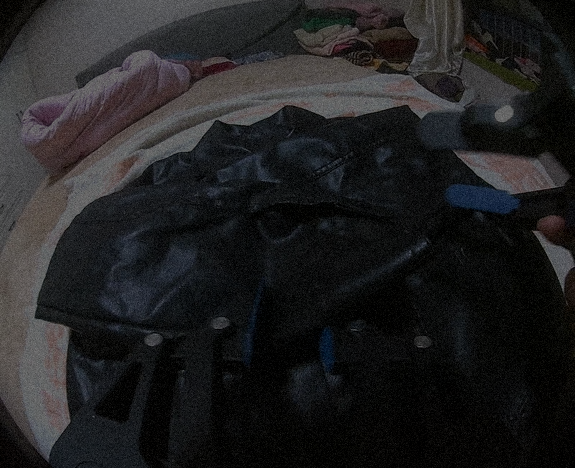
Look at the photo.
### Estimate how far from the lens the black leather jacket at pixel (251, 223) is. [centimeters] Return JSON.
{"value_cm": 14.5}

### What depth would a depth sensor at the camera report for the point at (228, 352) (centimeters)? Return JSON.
{"value_cm": 6.6}

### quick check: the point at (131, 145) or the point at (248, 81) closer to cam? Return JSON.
{"value": "point at (131, 145)"}

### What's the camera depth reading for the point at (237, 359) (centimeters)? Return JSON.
{"value_cm": 6.2}

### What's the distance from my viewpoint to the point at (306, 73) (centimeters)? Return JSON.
{"value_cm": 71.0}

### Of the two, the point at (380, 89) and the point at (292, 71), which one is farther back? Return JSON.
{"value": "point at (292, 71)"}

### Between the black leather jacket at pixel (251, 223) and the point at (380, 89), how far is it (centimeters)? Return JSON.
{"value_cm": 59.4}

